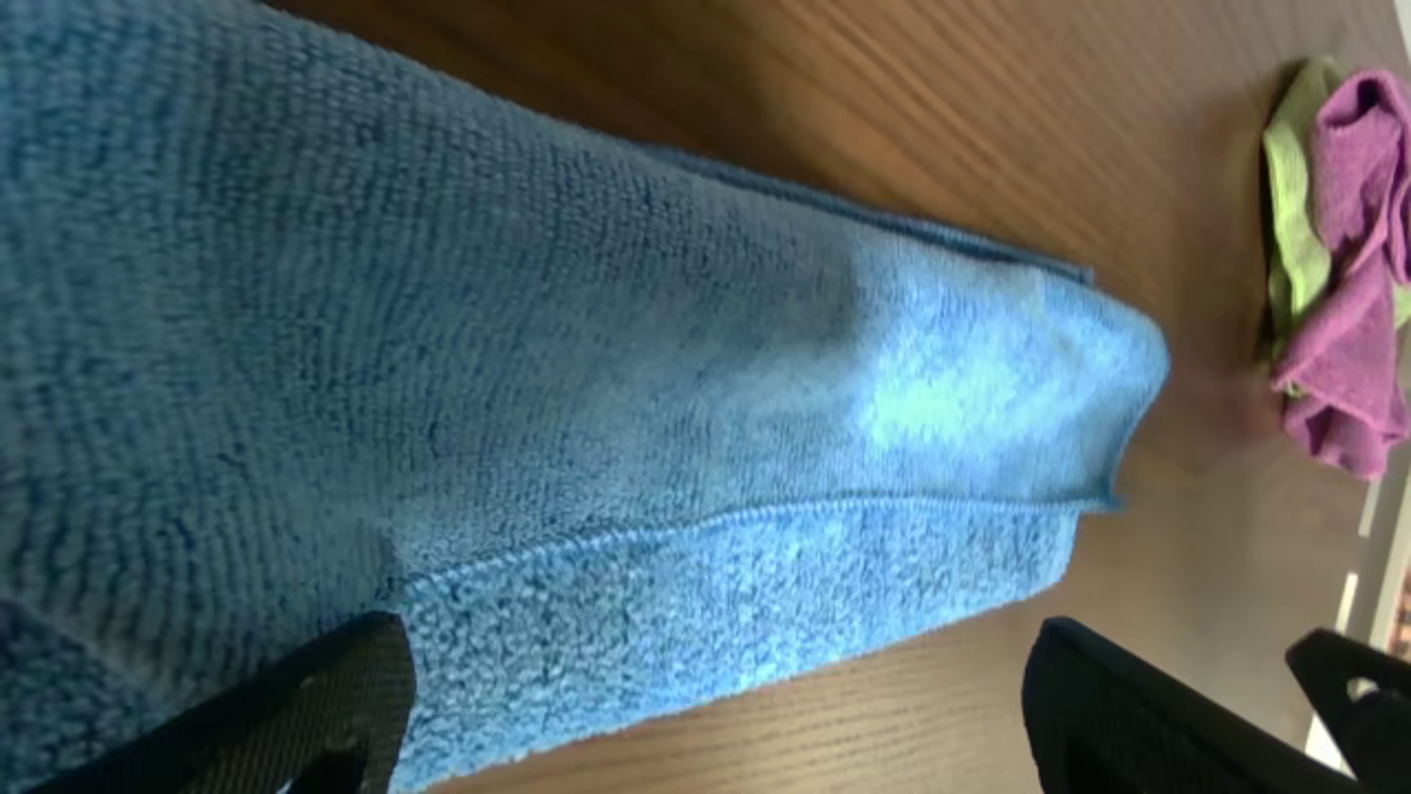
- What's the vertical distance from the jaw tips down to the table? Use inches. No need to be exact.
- 2 inches
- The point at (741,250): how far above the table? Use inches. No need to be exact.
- 1 inch
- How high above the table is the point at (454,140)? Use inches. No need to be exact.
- 1 inch
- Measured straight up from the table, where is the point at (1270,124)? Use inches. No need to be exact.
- 0 inches
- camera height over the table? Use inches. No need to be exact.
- 5 inches
